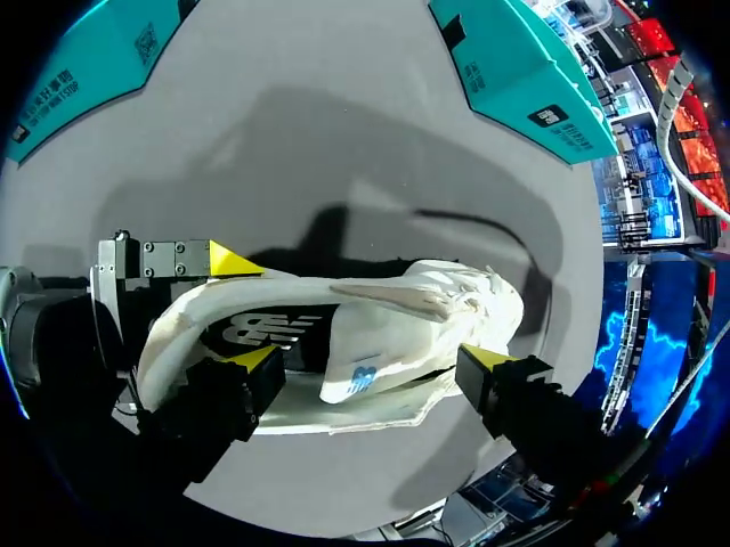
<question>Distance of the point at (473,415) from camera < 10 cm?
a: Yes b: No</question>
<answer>b</answer>
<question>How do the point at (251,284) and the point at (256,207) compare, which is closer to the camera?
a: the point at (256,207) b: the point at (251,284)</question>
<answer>b</answer>
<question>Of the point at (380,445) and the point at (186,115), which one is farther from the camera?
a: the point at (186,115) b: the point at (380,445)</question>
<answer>b</answer>
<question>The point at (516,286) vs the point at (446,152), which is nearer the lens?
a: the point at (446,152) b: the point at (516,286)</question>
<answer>a</answer>
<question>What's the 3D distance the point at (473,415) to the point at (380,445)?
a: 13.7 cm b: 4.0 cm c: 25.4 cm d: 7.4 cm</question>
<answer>a</answer>
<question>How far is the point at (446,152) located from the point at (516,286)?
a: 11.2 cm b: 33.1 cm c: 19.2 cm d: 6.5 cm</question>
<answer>c</answer>
